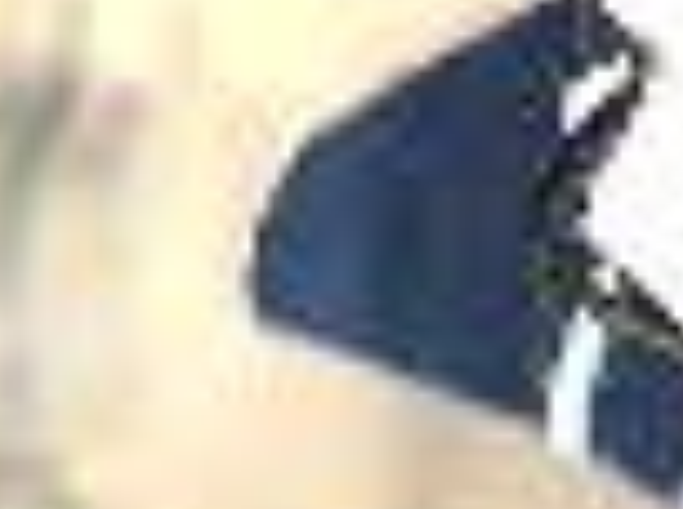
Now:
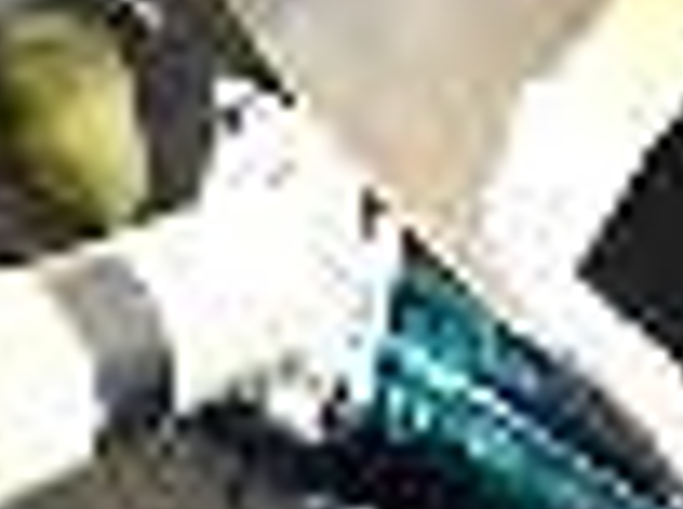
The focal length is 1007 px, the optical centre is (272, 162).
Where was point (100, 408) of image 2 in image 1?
out of view
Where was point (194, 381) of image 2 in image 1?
out of view
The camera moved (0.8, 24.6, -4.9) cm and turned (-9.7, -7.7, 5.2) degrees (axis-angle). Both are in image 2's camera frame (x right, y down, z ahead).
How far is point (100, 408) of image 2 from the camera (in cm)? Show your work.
Match in image 1: out of view, so can't triangulate
Depth: about 42.2 cm
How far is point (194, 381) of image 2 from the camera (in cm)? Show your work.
Match in image 1: out of view, so can't triangulate
Depth: about 46.0 cm
